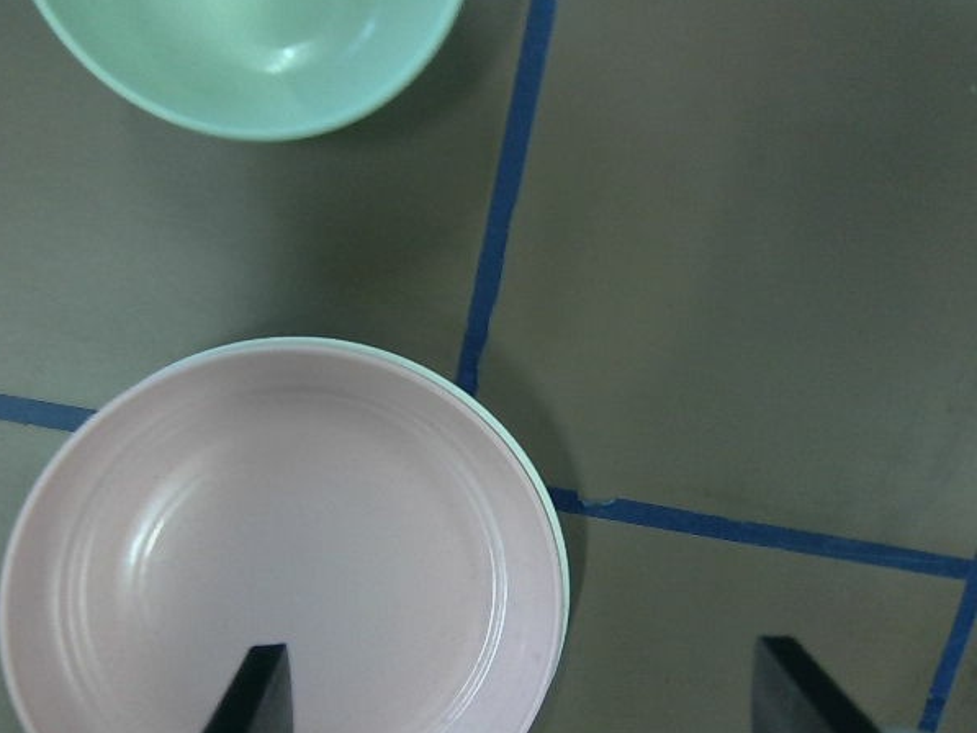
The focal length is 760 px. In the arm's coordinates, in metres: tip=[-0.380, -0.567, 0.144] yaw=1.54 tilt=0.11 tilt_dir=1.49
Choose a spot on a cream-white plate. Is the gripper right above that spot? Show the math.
Cream-white plate: pixel (313, 496)
Where the gripper would land: (453, 489)
Offset right in the image ≈ -0.055 m
Offset up in the image ≈ -0.002 m
Image right, in the arm's axes = (cos(yaw), sin(yaw)) = (cos(1.54), sin(1.54)) = (0.031, 1.000)
Image up, in the arm's axes = (-sin(yaw), cos(yaw)) = (-1.000, 0.031)
Move = offset right · image right + offset up · image up = -0.055 · (0.031, 1.000) + (-0.002) · (-1.000, 0.031) = (0.000, -0.055) m
Target = tip + move = (-0.380, -0.567) + (0.000, -0.055) = (-0.380, -0.622) m
Distance to move = √(0.000² + (-0.055)²) = 0.055 m
Lined up (within 0.02 m)? 0.055 ≥ 0.02, so no
